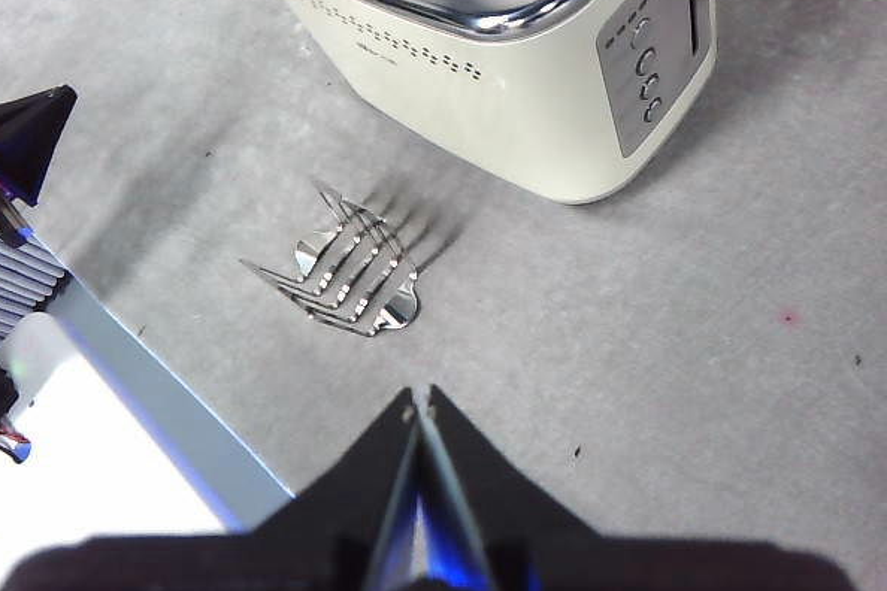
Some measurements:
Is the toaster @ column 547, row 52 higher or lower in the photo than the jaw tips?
higher

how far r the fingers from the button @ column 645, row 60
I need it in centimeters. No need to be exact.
26 centimeters

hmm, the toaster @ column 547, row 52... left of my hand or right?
right

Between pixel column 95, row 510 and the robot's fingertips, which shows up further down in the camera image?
pixel column 95, row 510

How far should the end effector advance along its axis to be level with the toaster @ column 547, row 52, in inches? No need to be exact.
8 inches

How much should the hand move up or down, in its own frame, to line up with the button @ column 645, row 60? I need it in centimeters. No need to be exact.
up 5 centimeters

